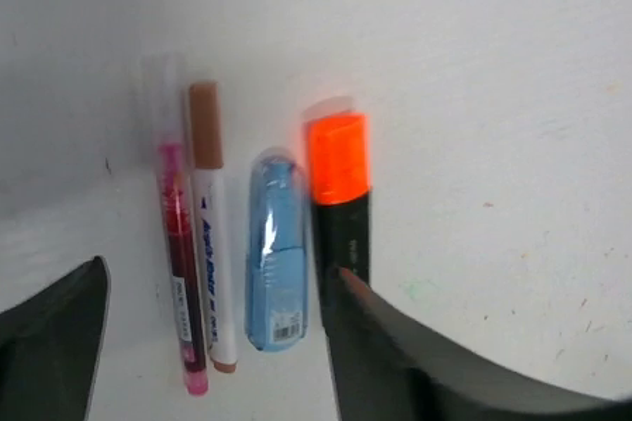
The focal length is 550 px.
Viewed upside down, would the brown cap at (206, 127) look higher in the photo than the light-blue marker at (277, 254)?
No
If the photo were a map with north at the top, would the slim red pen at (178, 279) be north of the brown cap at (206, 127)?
No
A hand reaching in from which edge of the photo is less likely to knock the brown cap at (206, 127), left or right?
Right
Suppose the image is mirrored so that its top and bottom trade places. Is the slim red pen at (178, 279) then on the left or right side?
Left
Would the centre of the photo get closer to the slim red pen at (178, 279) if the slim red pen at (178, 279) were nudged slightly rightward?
Yes
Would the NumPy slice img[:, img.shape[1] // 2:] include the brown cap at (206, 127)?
No
